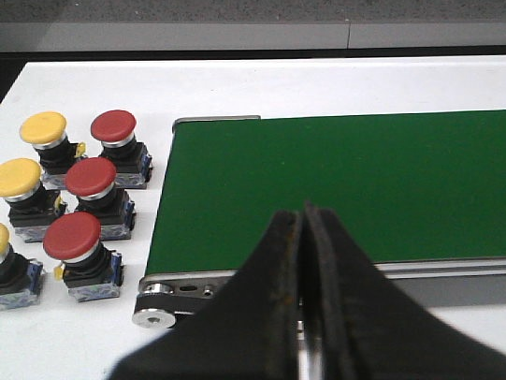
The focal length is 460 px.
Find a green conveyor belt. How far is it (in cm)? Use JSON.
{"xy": [458, 183], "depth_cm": 36.6}
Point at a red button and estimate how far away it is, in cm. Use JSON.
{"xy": [73, 234], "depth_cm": 32.7}
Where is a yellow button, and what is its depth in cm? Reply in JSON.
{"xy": [42, 127], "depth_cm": 40.2}
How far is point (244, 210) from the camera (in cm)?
34.9
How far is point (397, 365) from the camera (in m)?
0.057
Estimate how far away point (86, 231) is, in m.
0.329
